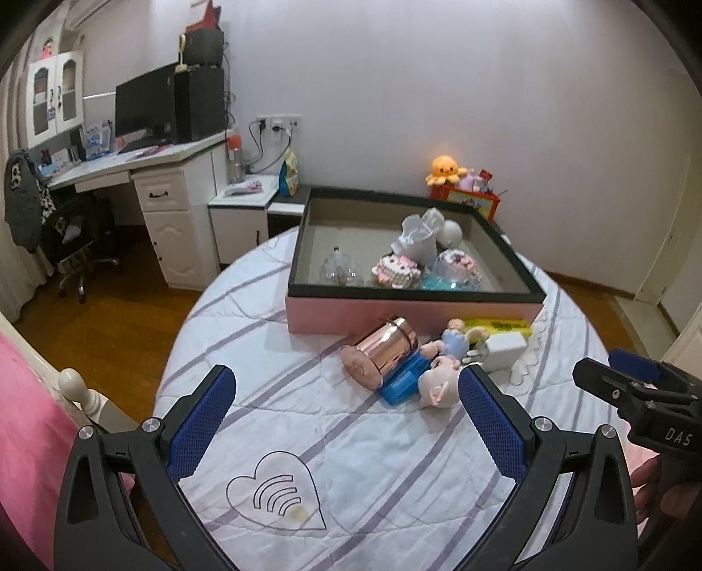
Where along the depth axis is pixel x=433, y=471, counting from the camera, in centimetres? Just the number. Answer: 15.9
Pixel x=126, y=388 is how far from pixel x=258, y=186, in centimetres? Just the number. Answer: 107.7
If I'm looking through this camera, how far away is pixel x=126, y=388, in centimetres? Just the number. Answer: 79.0
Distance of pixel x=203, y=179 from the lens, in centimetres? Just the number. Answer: 102.1
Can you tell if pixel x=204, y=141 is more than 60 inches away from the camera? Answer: no
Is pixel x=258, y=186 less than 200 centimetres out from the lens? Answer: yes
